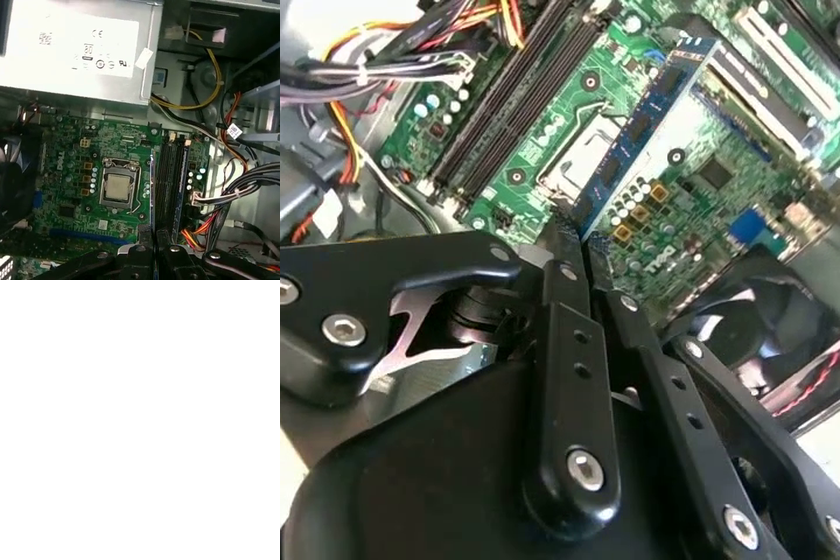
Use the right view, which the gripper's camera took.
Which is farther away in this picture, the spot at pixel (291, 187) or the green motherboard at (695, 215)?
That's the green motherboard at (695, 215).

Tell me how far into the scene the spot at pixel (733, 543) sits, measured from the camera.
Somewhere near 6.3 cm.

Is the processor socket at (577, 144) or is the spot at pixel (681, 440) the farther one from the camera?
The processor socket at (577, 144), it's more distant.

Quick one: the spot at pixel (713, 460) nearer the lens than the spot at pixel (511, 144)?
yes

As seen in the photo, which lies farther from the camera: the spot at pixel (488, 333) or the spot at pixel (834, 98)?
The spot at pixel (834, 98), it's more distant.

